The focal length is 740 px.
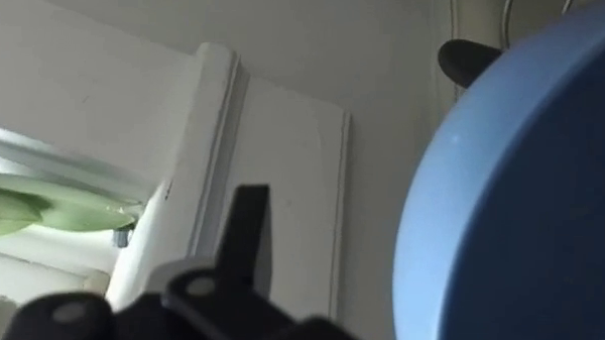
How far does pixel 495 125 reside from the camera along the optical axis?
165mm

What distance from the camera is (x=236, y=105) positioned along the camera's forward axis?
400 millimetres

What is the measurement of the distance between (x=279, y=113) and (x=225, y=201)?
2.80 inches

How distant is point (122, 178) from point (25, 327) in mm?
260

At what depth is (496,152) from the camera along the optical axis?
15.8 cm

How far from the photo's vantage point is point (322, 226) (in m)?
0.387

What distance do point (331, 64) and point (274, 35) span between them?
0.134 feet

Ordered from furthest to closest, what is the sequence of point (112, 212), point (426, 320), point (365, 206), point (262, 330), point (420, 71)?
point (420, 71) > point (365, 206) > point (112, 212) > point (426, 320) > point (262, 330)

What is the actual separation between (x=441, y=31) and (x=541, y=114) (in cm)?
39.8

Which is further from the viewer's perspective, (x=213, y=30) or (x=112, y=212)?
(x=213, y=30)

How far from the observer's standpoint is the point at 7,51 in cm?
36.8

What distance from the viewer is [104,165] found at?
35.8 centimetres

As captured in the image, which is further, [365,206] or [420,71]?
[420,71]

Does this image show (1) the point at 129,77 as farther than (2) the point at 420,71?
No

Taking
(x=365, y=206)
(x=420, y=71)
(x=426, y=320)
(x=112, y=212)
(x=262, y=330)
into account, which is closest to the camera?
(x=262, y=330)

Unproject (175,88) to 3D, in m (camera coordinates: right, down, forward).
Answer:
(-0.067, -0.044, 0.395)

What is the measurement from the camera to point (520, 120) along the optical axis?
0.155 metres

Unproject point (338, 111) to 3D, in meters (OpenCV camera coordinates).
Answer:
(0.022, -0.035, 0.439)

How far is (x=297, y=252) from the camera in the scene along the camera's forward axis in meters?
0.372

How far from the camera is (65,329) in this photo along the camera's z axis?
105 millimetres

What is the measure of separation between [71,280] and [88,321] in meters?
0.322

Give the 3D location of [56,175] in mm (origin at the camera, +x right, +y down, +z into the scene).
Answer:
(-117, 2, 360)

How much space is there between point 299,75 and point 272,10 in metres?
0.053
